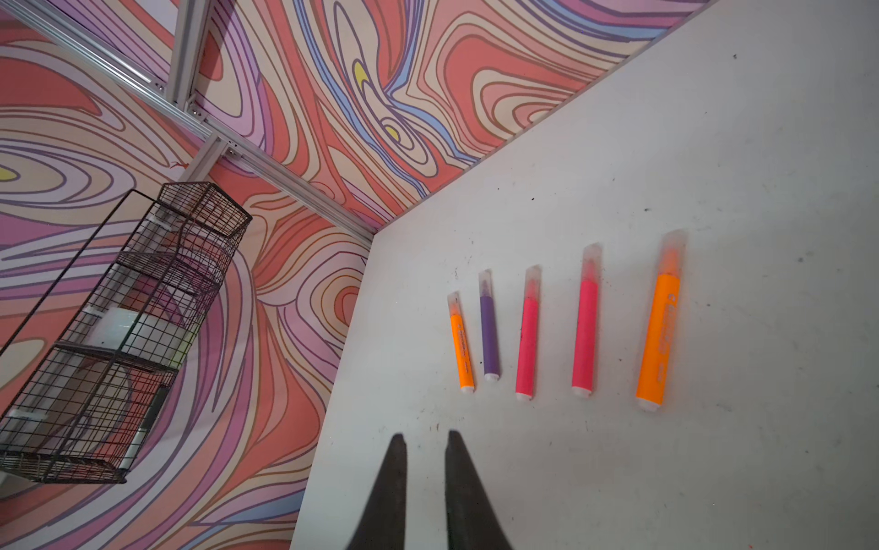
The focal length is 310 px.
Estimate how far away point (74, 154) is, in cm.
49.1
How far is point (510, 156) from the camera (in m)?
0.490
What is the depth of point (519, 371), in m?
0.304
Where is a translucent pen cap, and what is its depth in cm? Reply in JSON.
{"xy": [673, 239], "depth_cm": 26.1}
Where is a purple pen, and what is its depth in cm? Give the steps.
Pixel: (486, 302)
Edge pixels: (484, 270), (492, 380)
Span in pixels = √((492 - 484)² + (380 - 270)²) = 110 px
True span ≈ 13.6 cm
Distance from the camera = focal length × true span / span in pixels = 310 × 13.6 / 110 = 38.3 cm
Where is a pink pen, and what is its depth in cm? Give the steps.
Pixel: (590, 276)
Edge pixels: (582, 397), (591, 245)
Span in pixels = √((591 - 582)² + (397 - 245)²) = 152 px
True span ≈ 13.9 cm
Distance from the camera = focal length × true span / span in pixels = 310 × 13.9 / 152 = 28.3 cm
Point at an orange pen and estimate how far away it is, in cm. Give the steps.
Pixel: (664, 312)
Edge pixels: (647, 411), (678, 230)
Span in pixels = √((678 - 647)² + (411 - 230)²) = 184 px
True span ≈ 14.3 cm
Distance from the camera = focal length × true span / span in pixels = 310 × 14.3 / 184 = 24.1 cm
